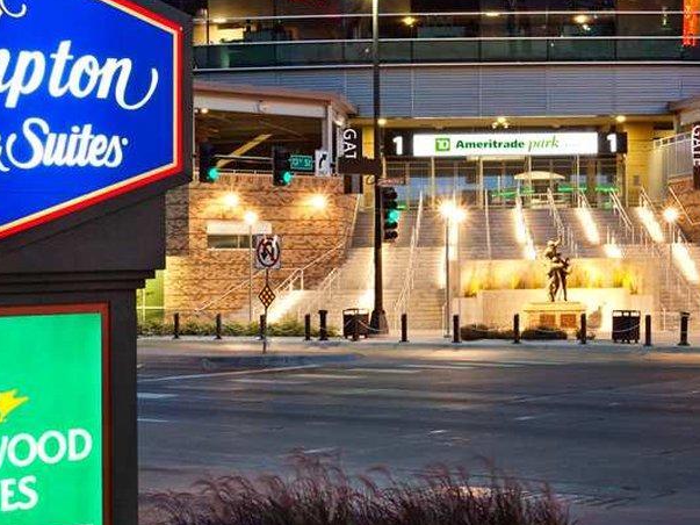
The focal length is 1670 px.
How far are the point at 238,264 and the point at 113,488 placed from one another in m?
53.0

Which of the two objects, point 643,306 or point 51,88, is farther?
point 643,306

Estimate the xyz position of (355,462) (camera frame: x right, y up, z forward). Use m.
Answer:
(0.08, -2.35, 19.75)

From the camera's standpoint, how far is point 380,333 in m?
51.8

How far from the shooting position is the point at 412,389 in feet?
102

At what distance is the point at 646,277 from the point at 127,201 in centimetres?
5063

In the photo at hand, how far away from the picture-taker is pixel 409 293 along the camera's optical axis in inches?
2239

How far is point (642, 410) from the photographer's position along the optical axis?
2595 centimetres

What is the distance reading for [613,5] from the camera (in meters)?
77.3

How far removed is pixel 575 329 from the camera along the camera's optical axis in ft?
171

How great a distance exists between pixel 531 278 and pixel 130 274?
49.9 metres

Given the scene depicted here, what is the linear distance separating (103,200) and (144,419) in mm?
18608

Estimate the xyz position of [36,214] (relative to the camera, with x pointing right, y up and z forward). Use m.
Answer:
(-1.39, 0.22, 7.57)

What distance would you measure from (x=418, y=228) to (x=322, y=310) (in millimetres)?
14626

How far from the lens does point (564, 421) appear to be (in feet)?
80.3

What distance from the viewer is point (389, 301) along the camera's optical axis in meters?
57.1

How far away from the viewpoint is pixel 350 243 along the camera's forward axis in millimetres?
65196

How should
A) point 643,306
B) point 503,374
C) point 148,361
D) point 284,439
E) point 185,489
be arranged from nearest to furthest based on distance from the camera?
1. point 185,489
2. point 284,439
3. point 503,374
4. point 148,361
5. point 643,306

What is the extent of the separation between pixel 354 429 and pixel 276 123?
50.1 metres

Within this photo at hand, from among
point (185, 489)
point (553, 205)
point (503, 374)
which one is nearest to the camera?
point (185, 489)

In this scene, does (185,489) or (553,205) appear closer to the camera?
(185,489)

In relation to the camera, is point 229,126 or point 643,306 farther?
point 229,126

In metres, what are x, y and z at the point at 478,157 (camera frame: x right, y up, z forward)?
(6.10, 4.98, 78.76)
